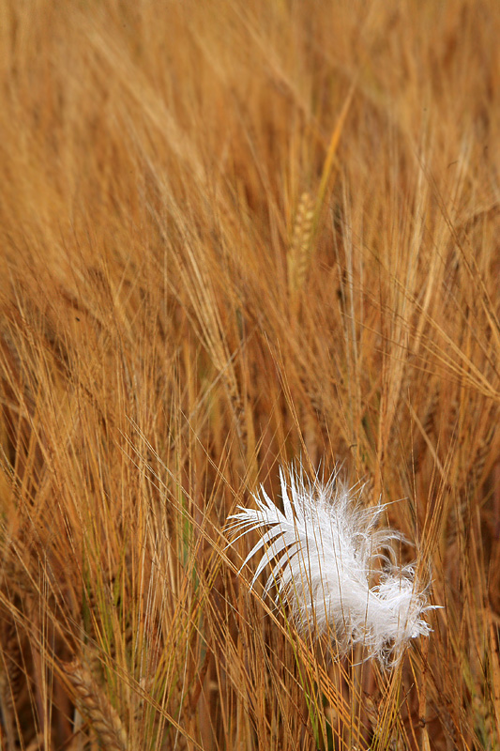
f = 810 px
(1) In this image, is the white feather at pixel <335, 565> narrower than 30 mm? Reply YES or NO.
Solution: NO
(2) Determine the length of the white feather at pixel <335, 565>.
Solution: About 100 mm
